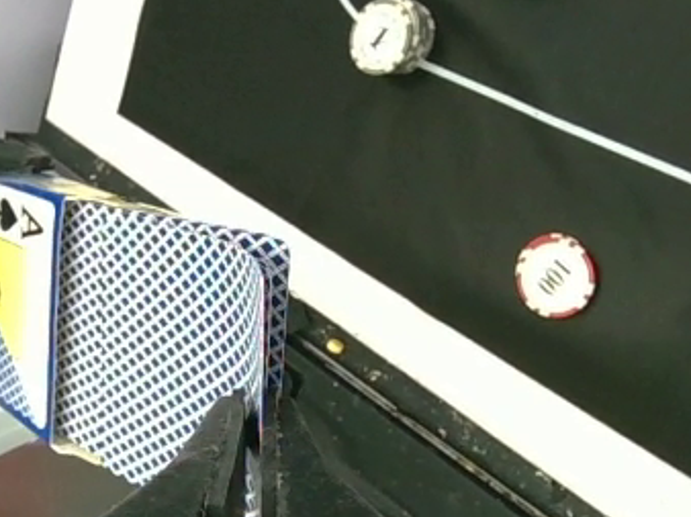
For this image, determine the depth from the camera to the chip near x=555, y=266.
About 39.9 cm
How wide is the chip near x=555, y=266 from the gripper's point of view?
About 3.9 cm
